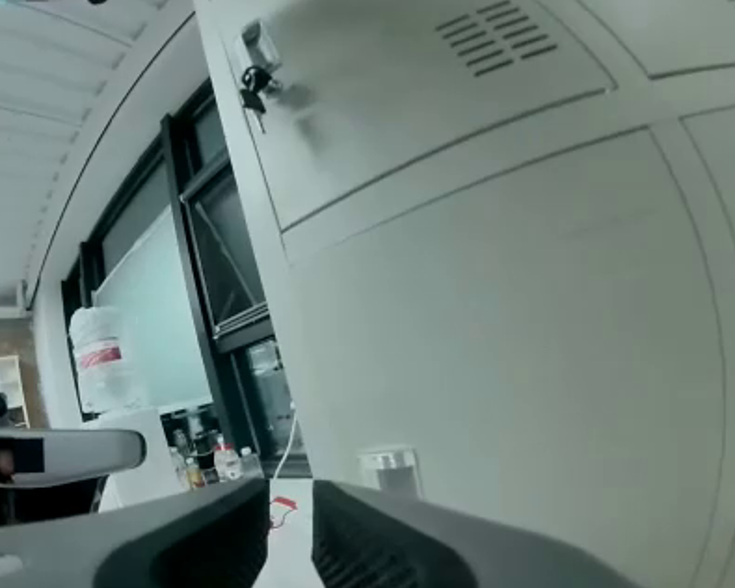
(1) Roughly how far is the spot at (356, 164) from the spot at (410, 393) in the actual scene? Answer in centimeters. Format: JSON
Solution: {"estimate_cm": 15.8}
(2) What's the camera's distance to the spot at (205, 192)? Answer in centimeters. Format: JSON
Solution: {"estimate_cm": 130.9}
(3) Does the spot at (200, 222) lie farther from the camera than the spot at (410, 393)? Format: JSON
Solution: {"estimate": true}
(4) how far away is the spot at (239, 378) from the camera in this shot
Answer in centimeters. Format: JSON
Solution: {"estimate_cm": 120.7}
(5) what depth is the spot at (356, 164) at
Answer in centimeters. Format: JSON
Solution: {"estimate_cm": 19.6}
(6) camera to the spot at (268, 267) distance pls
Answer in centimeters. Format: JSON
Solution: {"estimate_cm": 21.7}
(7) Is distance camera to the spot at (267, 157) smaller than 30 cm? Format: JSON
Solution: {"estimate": true}
